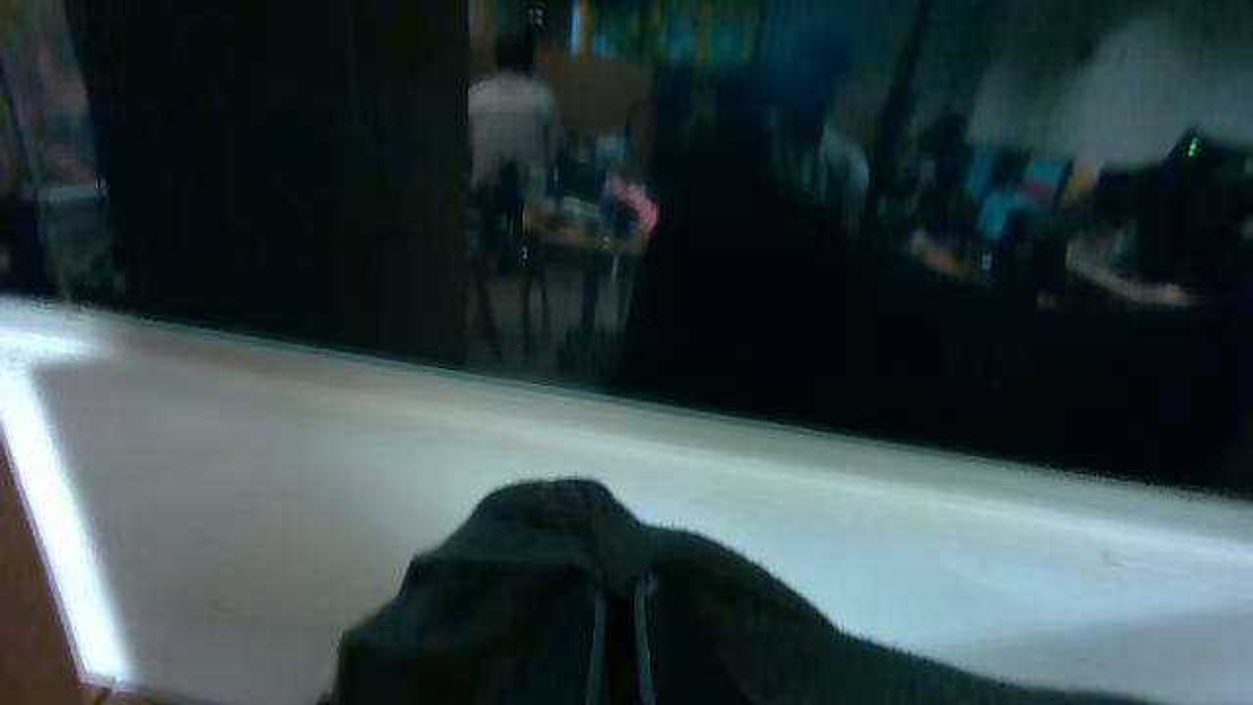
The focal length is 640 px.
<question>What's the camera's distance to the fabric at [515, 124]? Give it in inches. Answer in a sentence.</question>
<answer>Measured from the camera, the fabric at [515, 124] is 17.2 in away.</answer>
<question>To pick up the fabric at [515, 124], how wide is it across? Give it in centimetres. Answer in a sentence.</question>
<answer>The real width of the fabric at [515, 124] is roughly 6.1 cm.</answer>
